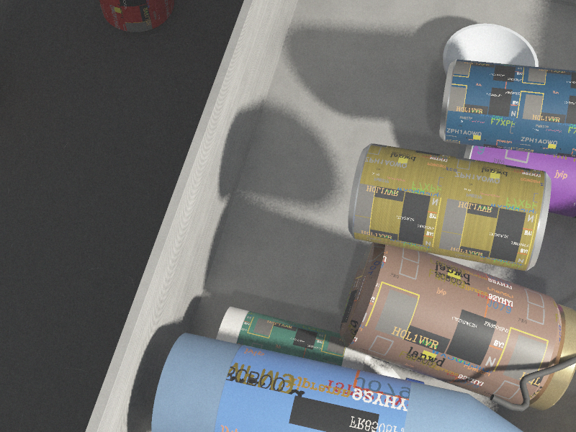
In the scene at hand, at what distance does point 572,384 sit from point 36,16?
609 mm

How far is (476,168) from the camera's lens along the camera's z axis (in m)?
0.494

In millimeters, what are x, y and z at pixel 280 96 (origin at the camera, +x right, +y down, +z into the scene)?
(-7, -113, 738)

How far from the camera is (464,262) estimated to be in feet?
2.176

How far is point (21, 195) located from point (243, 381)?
326 millimetres

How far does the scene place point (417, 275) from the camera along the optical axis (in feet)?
1.697

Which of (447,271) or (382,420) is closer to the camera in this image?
(382,420)

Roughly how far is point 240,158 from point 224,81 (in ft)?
0.451

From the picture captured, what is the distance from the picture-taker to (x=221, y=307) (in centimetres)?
64.2

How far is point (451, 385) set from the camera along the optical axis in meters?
0.615

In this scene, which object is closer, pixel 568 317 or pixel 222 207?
pixel 568 317

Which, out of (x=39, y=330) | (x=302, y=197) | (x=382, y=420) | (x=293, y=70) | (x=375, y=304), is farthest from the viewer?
(x=293, y=70)

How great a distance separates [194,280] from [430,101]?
0.968 feet

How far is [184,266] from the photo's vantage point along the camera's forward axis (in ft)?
1.819

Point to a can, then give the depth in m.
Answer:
(450, 206), 0.484 m

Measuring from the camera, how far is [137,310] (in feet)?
1.520

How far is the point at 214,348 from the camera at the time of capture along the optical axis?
0.491 meters

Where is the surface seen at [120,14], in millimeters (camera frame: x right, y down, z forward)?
(-161, -194, 746)

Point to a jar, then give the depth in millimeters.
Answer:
[459, 325], 510 millimeters
